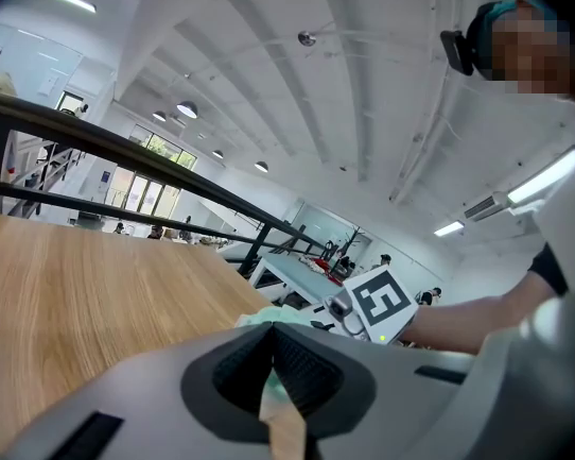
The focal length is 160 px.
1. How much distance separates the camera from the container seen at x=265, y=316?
Approx. 14 cm
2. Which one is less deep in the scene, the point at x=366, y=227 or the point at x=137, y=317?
The point at x=137, y=317
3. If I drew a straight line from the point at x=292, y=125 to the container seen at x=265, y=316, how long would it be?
Approx. 527 cm
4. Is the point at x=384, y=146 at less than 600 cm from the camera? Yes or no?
Yes
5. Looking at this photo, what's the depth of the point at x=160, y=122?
Approx. 437 cm
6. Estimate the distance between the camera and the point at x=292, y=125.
Approx. 435 cm
